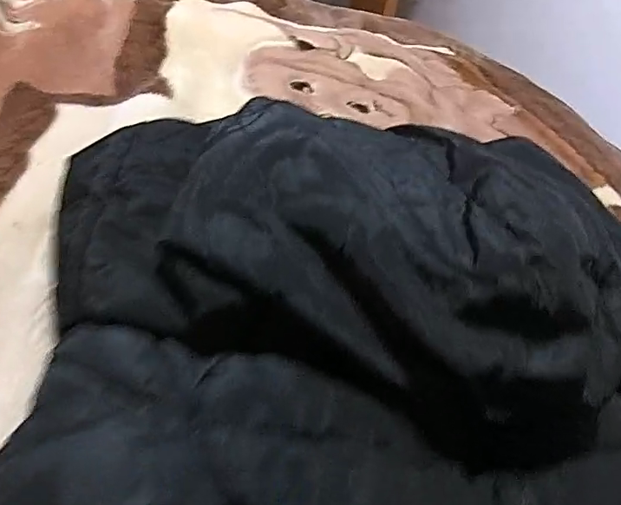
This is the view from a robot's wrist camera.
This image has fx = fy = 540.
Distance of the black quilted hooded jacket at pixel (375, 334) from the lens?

About 25.4 centimeters

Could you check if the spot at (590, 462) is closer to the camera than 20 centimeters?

Nope

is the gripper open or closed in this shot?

Can't tell, the gripper isn't visible in the photo.

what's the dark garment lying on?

A patterned plush blanket

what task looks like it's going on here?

Maybe folding or handling clothing

